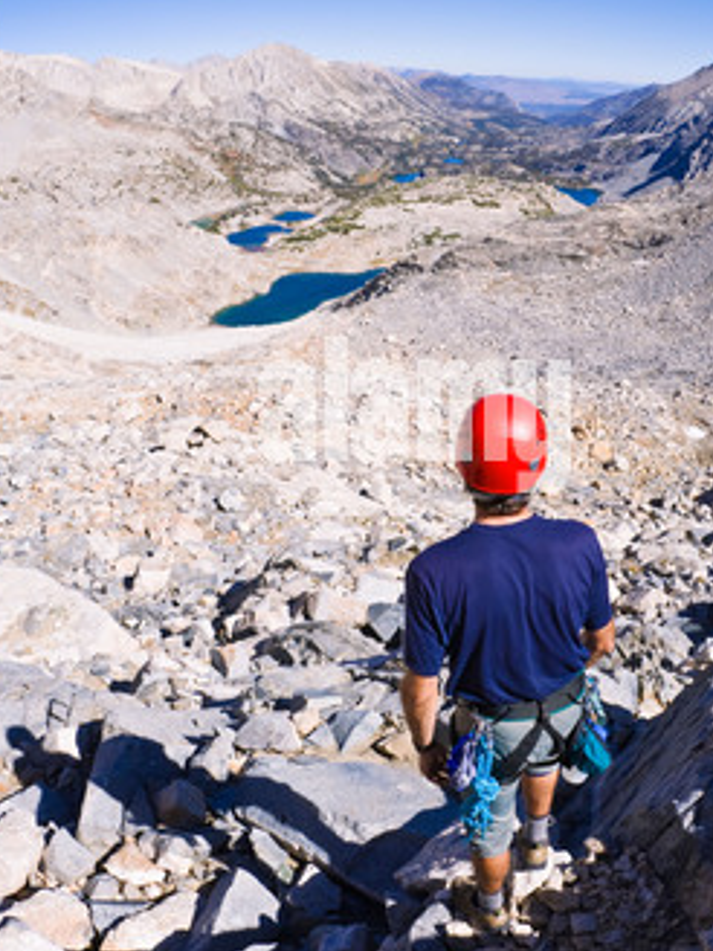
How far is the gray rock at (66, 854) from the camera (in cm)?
421.9
